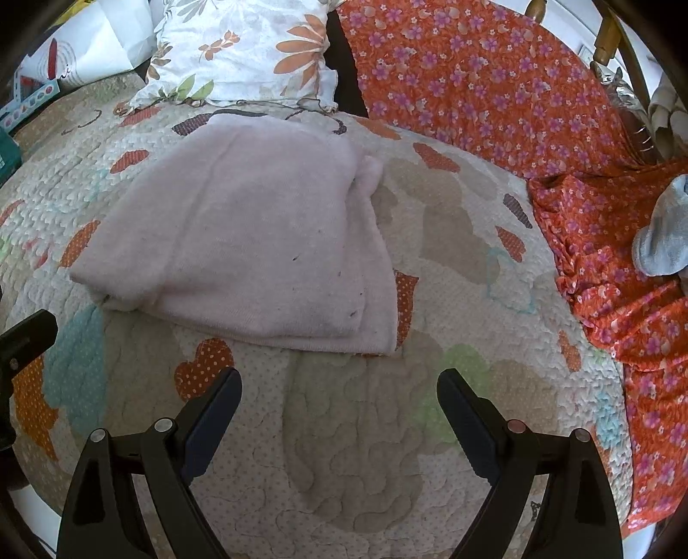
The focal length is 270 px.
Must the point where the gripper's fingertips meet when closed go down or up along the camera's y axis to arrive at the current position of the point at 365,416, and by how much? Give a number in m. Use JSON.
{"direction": "down", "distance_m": 0.036}

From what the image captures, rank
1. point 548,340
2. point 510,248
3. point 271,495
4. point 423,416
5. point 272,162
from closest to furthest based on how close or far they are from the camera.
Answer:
point 271,495
point 423,416
point 272,162
point 548,340
point 510,248

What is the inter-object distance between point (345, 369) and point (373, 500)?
0.086m

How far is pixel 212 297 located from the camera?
0.461 feet

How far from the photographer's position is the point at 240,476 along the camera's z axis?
0.365 ft

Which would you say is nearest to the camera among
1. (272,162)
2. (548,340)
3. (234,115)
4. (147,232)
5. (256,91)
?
(147,232)

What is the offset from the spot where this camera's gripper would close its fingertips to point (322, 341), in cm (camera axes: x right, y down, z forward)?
(-1.1, -1.0, 2.6)

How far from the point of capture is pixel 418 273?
9.10 inches

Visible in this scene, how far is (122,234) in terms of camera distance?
0.124 metres

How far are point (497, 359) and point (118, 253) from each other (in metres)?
0.298

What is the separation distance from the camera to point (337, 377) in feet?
0.521

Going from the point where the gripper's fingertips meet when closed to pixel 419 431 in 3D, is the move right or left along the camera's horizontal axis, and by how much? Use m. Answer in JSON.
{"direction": "right", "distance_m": 0.050}

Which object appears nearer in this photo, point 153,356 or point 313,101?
point 153,356

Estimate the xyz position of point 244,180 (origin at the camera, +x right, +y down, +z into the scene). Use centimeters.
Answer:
(-7.1, -8.7, 17.6)

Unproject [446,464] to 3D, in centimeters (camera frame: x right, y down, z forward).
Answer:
(7.1, 11.1, 13.9)

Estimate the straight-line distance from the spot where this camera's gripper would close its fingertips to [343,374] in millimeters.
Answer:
34

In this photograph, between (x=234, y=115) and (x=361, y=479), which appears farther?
(x=234, y=115)

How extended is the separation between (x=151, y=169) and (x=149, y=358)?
0.146 metres

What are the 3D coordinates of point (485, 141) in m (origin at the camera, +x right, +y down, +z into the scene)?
(0.311, -0.329, 0.429)

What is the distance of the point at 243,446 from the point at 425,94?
59.1 cm

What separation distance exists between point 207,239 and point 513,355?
0.269 meters

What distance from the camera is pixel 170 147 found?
0.263m

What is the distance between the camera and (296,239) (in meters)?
0.160

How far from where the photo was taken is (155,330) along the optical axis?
141 millimetres

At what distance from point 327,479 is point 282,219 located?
161 millimetres

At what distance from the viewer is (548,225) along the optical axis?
35.8cm

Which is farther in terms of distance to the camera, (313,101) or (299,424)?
(313,101)
